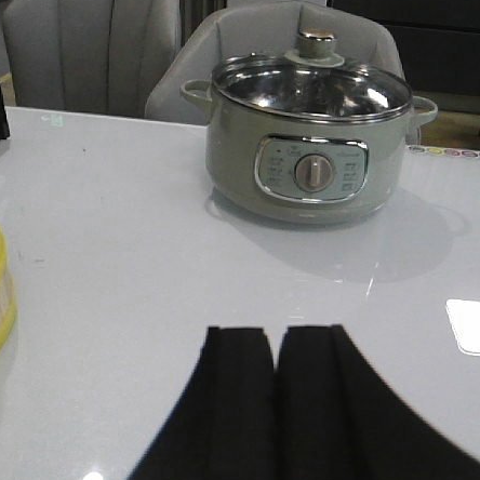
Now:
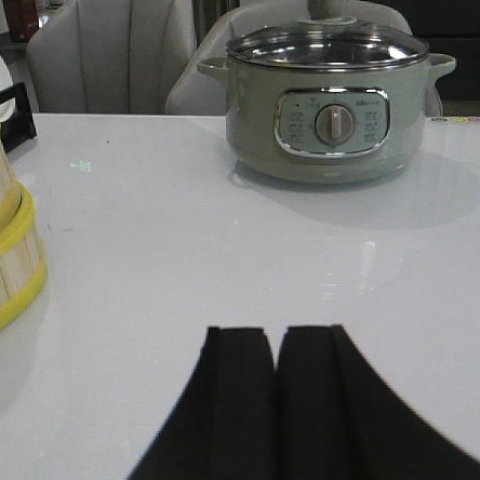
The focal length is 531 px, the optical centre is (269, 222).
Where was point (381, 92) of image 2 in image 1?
[361, 144]
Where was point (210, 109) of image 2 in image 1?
[191, 114]
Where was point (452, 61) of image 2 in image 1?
[434, 109]
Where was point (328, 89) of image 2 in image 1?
[309, 138]
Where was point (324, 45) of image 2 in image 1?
[310, 85]
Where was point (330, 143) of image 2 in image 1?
[308, 190]
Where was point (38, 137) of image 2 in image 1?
[11, 138]
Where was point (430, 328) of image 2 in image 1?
hidden
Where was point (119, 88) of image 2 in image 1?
[98, 66]
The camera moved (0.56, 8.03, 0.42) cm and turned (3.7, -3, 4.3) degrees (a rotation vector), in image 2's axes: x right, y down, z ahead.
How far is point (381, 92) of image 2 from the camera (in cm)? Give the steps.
Same point in image 1: (361, 144)
Lens distortion: small
With the camera's turn undone = (361, 144) rotated by (-3.7, 3, -4.3) degrees = (384, 170)
Disparity in y = 170 - 92 = 78 px
Pixels from centre = 170 - 222 = -52 px
Depth = (focal length * move down - pixels from centre * move ahead) / disparity = (531 * 8.03 - (-52) * 0.42) / 78 = (4263.93 - (-21.84)) / 78 = 4285.77 / 78 = 54.9 cm
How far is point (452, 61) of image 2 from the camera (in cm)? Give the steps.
Same point in image 1: (434, 109)
Lens distortion: small
With the camera's turn undone = (434, 109) rotated by (-3.7, 3, -4.3) degrees = (455, 130)
Disparity in y = 130 - 61 = 69 px
Pixels from centre = 130 - 222 = -92 px
Depth = (focal length * move down - pixels from centre * move ahead) / disparity = (531 * 8.03 - (-92) * 0.42) / 69 = (4263.93 - (-38.64)) / 69 = 4302.57 / 69 = 62.4 cm
